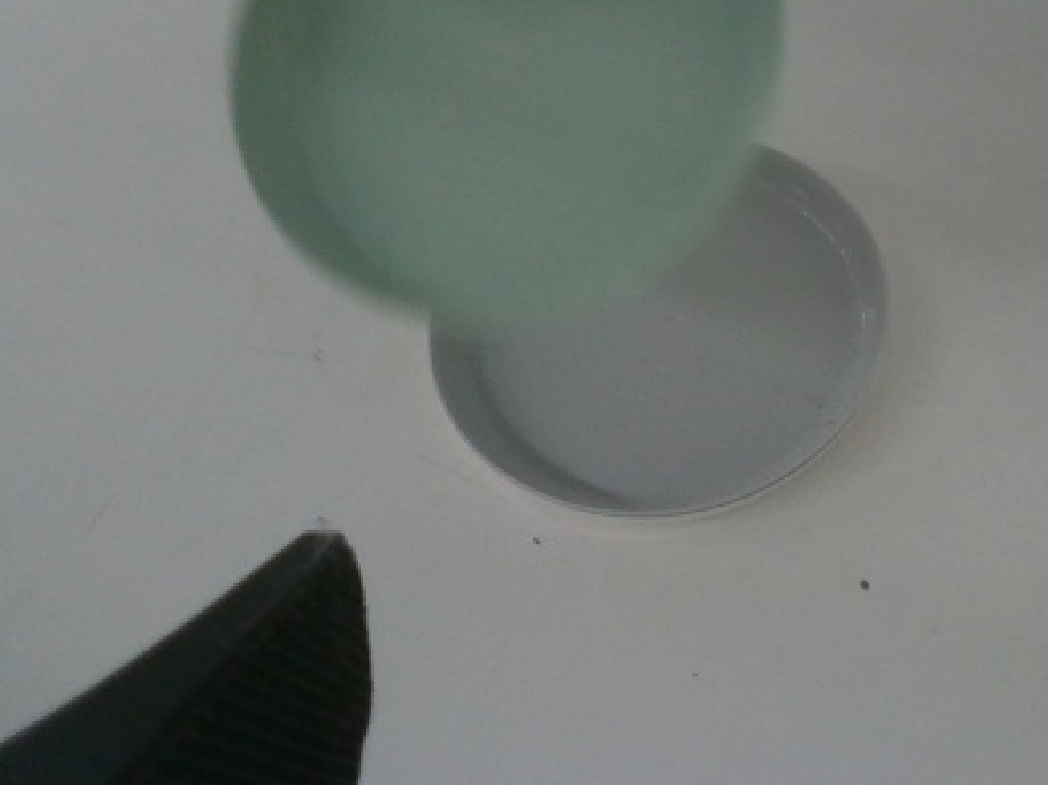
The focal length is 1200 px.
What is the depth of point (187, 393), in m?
0.502
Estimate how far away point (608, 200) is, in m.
0.394
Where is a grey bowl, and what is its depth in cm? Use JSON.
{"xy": [693, 385], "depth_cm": 47.7}
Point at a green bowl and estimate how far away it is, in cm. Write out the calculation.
Position in the image: (505, 83)
Edges: (232, 82), (773, 82)
Span in pixels = 773 - 232 = 541 px
Real span ≈ 17.6 cm
Depth = focal length · real span / span in pixels = 1200 · 17.6 / 541 = 39.0 cm
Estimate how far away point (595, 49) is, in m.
0.409
